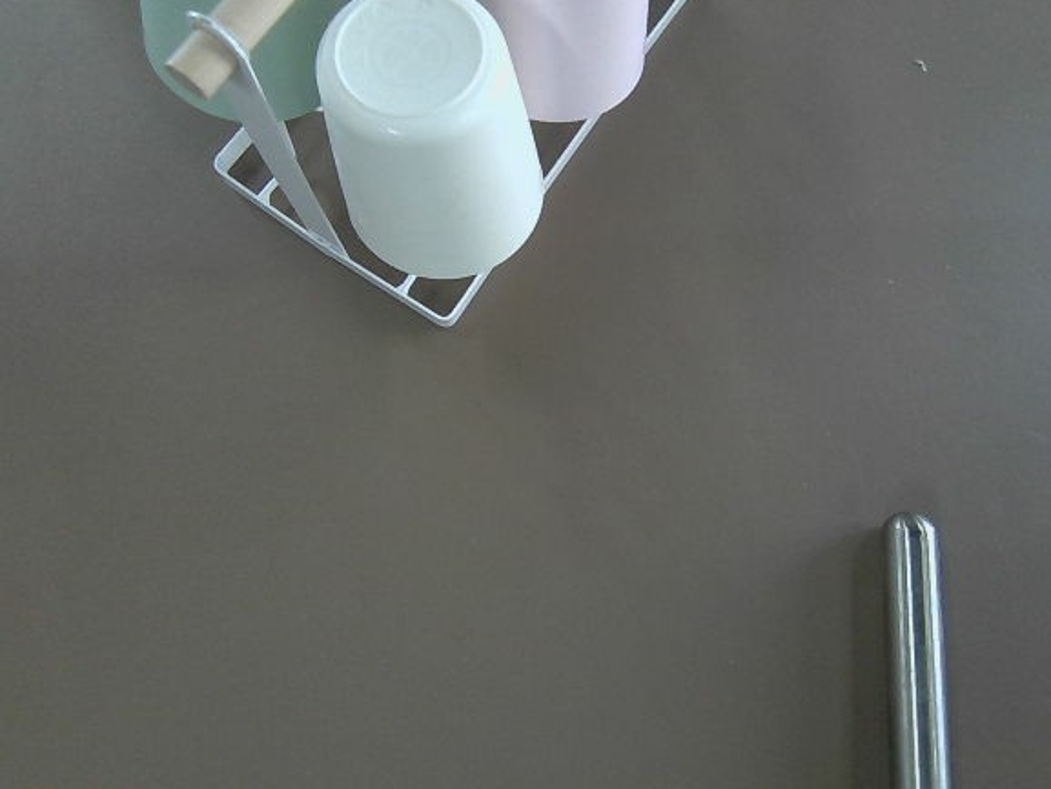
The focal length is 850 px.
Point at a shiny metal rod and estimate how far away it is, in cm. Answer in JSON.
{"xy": [920, 762], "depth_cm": 36.1}
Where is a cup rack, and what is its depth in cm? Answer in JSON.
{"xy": [288, 183], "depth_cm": 32.3}
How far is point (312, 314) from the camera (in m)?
0.394
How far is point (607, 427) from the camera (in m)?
0.396
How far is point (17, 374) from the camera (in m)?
0.376
